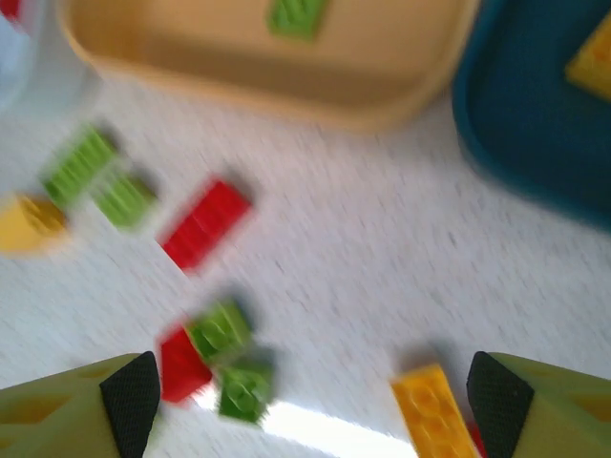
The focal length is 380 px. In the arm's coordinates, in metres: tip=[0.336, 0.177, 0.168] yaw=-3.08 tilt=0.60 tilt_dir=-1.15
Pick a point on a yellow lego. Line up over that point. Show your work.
Yellow lego: at (427, 405)
Spot straight below the gripper: (367, 308)
Gap right in the picture: about 0.034 m
Gap up in the picture: about -0.051 m
Picture right, in the arm's axes = (cos(yaw), sin(yaw)) = (cos(-3.08), sin(-3.08)) = (-0.998, -0.062)
Picture up, in the arm's axes = (-sin(yaw), cos(yaw)) = (0.062, -0.998)
Move = gap right * picture right + gap up * picture up = 0.034 * (-0.998, -0.062) + (-0.051) * (0.062, -0.998) = (-0.037, 0.049) m
Target = tip + move = (0.336, 0.177) + (-0.037, 0.049) = (0.299, 0.226) m
Distance to move = sqrt((-0.037)^2 + 0.049^2) = 0.061 m
Lined up to begin with (within 0.02 m)? 0.061 >= 0.02, so no
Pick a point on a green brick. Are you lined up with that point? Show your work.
Green brick: at (293, 18)
Spot straight below the gripper: (367, 308)
Gap right in the picture: about -0.042 m
Gap up in the picture: about 0.192 m
Picture right, in the arm's axes = (cos(yaw), sin(yaw)) = (cos(-3.08), sin(-3.08)) = (-0.998, -0.062)
Picture up, in the arm's axes = (-sin(yaw), cos(yaw)) = (0.062, -0.998)
Move = gap right * picture right + gap up * picture up = -0.042 * (-0.998, -0.062) + 0.192 * (0.062, -0.998) = (0.054, -0.189) m
Target = tip + move = (0.336, 0.177) + (0.054, -0.189) = (0.390, -0.012) m
Distance to move = sqrt(0.054^2 + (-0.189)^2) = 0.197 m
Lined up (within 0.02 m)? 0.197 >= 0.02, so no
